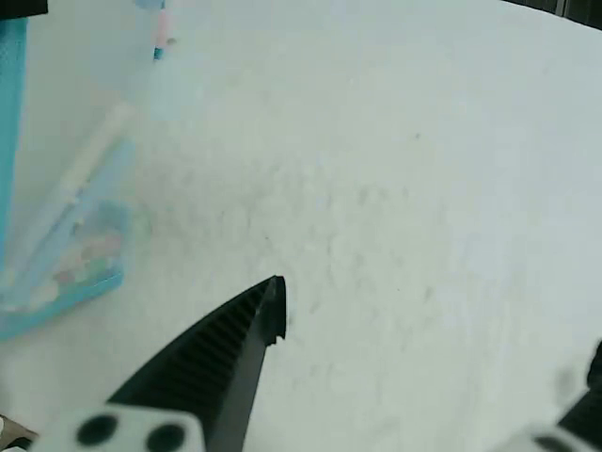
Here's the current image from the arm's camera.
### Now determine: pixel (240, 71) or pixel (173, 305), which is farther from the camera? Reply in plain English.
Pixel (240, 71) is the farther one.

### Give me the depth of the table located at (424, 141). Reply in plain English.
About 37.5 centimetres.

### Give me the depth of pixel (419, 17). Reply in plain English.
Maybe 41.6 centimetres.

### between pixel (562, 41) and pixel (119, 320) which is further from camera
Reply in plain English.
Pixel (562, 41) is deeper.

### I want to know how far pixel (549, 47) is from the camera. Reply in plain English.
Depth: 41.1 centimetres.

